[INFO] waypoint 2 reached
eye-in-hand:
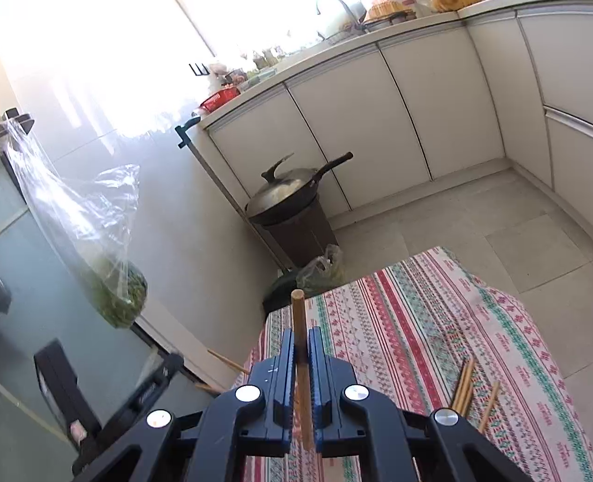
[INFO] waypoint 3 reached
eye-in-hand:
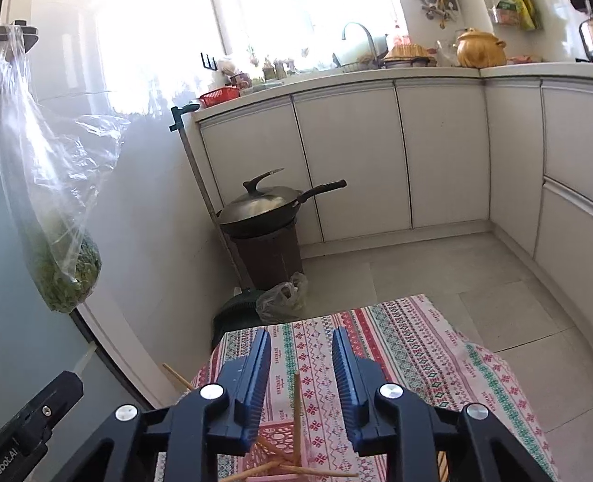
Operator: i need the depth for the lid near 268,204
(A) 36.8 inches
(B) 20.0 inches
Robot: A
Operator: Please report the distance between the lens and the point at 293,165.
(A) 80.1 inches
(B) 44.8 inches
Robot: B
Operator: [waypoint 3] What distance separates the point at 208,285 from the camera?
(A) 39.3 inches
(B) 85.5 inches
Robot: A
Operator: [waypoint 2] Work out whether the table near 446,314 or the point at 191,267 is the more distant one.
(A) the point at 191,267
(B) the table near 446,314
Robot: A
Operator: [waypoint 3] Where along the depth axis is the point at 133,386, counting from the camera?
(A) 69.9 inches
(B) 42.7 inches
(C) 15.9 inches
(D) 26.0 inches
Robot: C
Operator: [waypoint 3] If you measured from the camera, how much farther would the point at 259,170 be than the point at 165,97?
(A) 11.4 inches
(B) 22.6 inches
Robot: A
